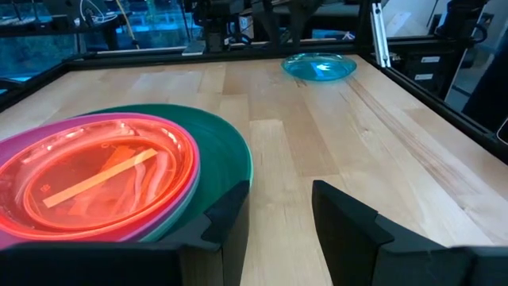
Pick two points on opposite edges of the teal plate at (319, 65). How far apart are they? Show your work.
Actual span ≈ 15.4 cm
Opposite edges: (282, 67), (355, 67)
Apparent span = 355 − 282 = 73 px
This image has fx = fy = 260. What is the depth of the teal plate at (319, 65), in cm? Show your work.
Distance from the camera = focal length × actual span / apparent span = 260 × 15.4 / 73 = 54.8 cm
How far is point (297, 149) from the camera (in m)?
0.321
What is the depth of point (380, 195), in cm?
25.4
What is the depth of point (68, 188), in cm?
21.5
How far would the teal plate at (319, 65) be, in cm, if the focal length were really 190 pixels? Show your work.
Distance from the camera = focal length × actual span / apparent span = 190 × 15.4 / 73 = 40.1 cm
